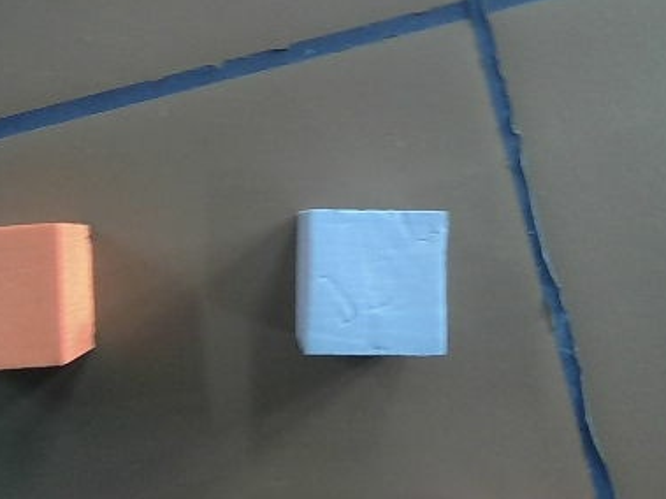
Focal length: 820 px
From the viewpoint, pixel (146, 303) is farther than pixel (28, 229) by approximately 1.8 inches.
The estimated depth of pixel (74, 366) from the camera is 13.5 inches.
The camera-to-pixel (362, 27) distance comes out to 13.5 inches.
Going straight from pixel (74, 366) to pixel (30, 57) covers 5.2 inches.
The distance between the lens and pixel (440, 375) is 13.7 inches.
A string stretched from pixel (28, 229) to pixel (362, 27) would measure 6.3 inches.
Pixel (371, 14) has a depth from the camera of 13.5 inches.
